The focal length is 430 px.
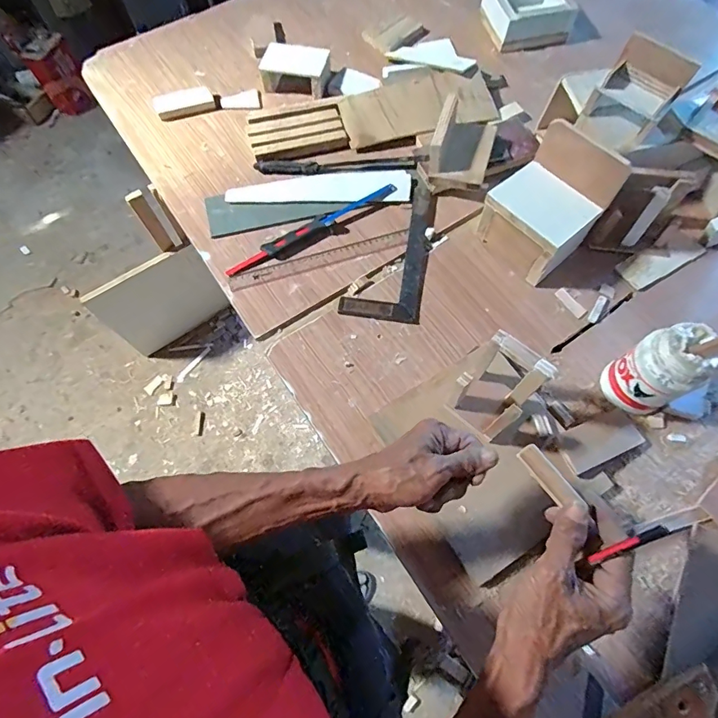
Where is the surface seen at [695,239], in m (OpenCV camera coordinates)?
(0.538, -0.192, 0.691)

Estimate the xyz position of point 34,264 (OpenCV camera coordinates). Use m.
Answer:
(-1.271, -0.369, 1.691)

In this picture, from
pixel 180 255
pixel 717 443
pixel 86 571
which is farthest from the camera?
pixel 180 255

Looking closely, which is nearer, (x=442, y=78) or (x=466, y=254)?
(x=466, y=254)

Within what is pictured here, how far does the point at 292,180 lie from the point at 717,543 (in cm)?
78.4

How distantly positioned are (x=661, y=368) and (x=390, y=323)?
336mm

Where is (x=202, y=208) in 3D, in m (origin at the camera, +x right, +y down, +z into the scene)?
(-0.264, -0.254, 0.727)

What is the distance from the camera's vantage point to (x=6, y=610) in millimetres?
180

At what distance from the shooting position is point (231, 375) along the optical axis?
141.5 cm

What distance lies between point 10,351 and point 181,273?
66.3 cm

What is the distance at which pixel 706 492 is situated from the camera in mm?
535

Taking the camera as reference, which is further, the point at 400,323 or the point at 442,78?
the point at 442,78

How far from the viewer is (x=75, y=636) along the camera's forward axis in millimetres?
184

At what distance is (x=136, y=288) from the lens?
1.50 m

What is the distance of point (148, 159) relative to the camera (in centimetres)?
76.7

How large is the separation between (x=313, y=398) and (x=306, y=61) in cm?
64.5

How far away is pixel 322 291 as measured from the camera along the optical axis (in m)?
0.66

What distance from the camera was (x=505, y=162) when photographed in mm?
735

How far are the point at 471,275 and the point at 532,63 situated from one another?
21.14 inches

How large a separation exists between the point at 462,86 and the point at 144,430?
49.66 inches

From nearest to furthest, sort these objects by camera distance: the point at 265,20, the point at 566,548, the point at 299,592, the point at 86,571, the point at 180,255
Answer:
the point at 86,571 < the point at 566,548 < the point at 299,592 < the point at 265,20 < the point at 180,255

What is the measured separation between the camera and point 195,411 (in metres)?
1.38

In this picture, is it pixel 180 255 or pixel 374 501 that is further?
pixel 180 255
